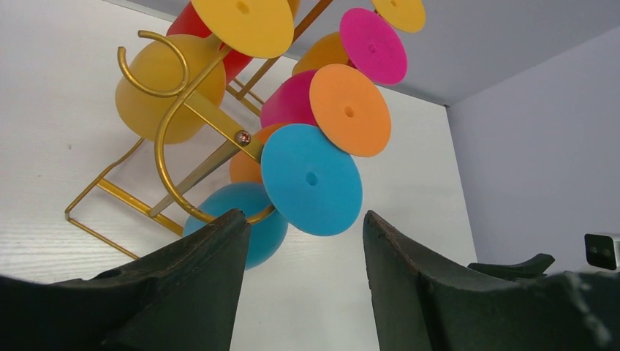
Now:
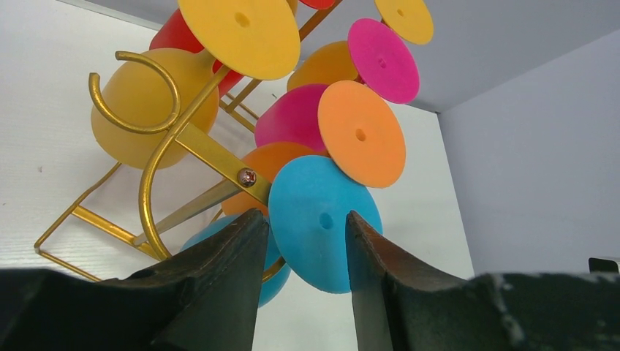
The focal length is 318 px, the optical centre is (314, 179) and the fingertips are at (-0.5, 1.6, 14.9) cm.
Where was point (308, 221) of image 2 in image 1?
[296, 178]
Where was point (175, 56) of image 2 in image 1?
[186, 40]
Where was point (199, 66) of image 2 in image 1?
[207, 49]
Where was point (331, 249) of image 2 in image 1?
[314, 201]
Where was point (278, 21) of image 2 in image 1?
[274, 9]
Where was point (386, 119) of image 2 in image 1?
[373, 99]
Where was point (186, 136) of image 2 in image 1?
[194, 101]
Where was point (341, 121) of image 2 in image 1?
[331, 98]
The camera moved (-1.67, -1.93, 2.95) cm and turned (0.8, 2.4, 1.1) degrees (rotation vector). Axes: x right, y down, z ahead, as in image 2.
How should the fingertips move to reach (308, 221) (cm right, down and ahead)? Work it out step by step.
Same point in image 1: (296, 178)
Lens distortion: small
Without the rotation = (296, 178) rotated by (-0.8, -2.4, -1.1) degrees = (283, 183)
Shift in y = 183 − 221 = -38 px
Pixels from centre = 183 − 179 = 4 px
Depth = (focal length × move down − pixels from centre × move ahead) ÷ shift = (318 × (-1.93) − 4 × 2.95) ÷ (-38) = (-613.74 − 11.8) ÷ (-38) = -625.54 ÷ (-38) = 16.5 cm
Right of the camera = (x − centre x) × depth ÷ focal length = (308 − 314) × 16.5 ÷ 318 = -0.3 cm
Down from the camera = (y − centre y) × depth ÷ focal length = (221 − 179) × 16.5 ÷ 318 = 2.2 cm
Offset = (right, down, depth) − fingertips = (-0.3, 2.2, 16.5) − (-0.5, 1.6, 14.9) = (0.2, 0.6, 1.6) cm
Between the fingers? maybe
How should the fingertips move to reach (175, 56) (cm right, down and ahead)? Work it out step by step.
Same point in image 1: (186, 40)
Lens distortion: small
Without the rotation = (186, 40) rotated by (-0.8, -2.4, -1.1) degrees = (168, 45)
Shift in y = 45 − 56 = -11 px
Pixels from centre = 45 − 179 = -134 px
Depth = (focal length × move down − pixels from centre × move ahead) ÷ shift = (318 × (-1.93) − (-134) × 2.95) ÷ (-11) = (-613.74 − (-395.3)) ÷ (-11) = -218.44 ÷ (-11) = 19.9 cm
Right of the camera = (x − centre x) × depth ÷ focal length = (175 − 314) × 19.9 ÷ 318 = -8.7 cm
Down from the camera = (y − centre y) × depth ÷ focal length = (56 − 179) × 19.9 ÷ 318 = -7.7 cm
Offset = (right, down, depth) − fingertips = (-8.7, -7.7, 19.9) − (-0.5, 1.6, 14.9) = (-8.2, -9.3, 5.0) cm
Between the fingers? no
